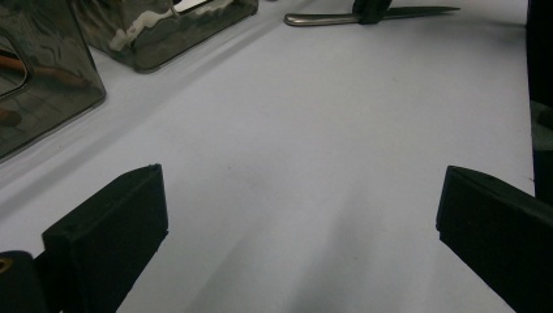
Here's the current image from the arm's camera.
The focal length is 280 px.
Is the point at (50, 58) more remote from the camera than the point at (141, 39)?
[A] Yes
[B] No
[B] No
I want the one farther from the camera, the point at (368, 154) or the point at (298, 191).
[A] the point at (298, 191)
[B] the point at (368, 154)
[B] the point at (368, 154)
Say which is more distant from the camera: the point at (187, 230) or the point at (274, 124).
[A] the point at (274, 124)
[B] the point at (187, 230)
[A] the point at (274, 124)
What depth would a depth sensor at the camera report for the point at (194, 30)?
[A] 32.5 in
[B] 13.6 in
[C] 8.8 in
[D] 21.1 in
[C] 8.8 in
